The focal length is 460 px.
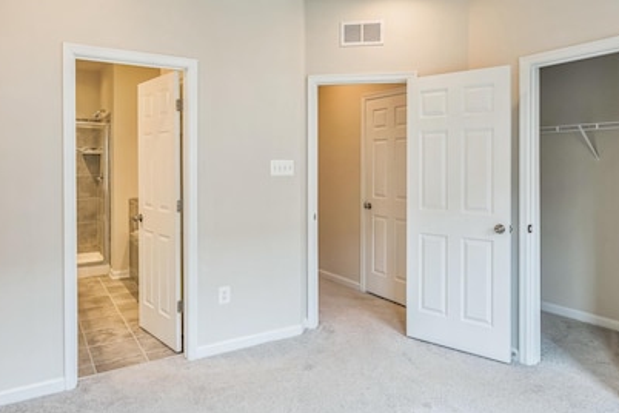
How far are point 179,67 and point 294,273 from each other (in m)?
1.78

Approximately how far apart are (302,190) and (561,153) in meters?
2.34

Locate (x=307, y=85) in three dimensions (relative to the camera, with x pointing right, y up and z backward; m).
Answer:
(-0.02, 0.98, -3.66)

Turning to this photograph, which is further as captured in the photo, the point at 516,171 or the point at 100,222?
the point at 100,222

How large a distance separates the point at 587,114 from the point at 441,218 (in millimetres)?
1690

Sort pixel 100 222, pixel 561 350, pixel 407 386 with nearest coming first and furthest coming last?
pixel 407 386 → pixel 561 350 → pixel 100 222

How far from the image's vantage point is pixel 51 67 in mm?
2609

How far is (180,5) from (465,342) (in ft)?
10.1

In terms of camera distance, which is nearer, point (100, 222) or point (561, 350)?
point (561, 350)

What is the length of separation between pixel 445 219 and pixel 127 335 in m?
2.59

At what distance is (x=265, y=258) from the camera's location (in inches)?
139

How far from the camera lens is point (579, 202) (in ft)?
13.3

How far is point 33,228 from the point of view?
2.63 meters

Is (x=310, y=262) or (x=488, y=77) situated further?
(x=310, y=262)

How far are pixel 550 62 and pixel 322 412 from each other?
257cm

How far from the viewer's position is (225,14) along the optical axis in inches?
126

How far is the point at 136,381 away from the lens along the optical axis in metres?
2.93

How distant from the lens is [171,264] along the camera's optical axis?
3325 millimetres

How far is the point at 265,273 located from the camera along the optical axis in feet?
11.6

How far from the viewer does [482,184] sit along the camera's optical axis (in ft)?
10.5

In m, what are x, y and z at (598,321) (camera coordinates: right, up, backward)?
(2.39, -0.94, -4.00)

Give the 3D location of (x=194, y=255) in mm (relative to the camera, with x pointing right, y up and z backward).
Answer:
(-798, -327, -3224)

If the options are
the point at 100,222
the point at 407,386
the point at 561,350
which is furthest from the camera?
the point at 100,222
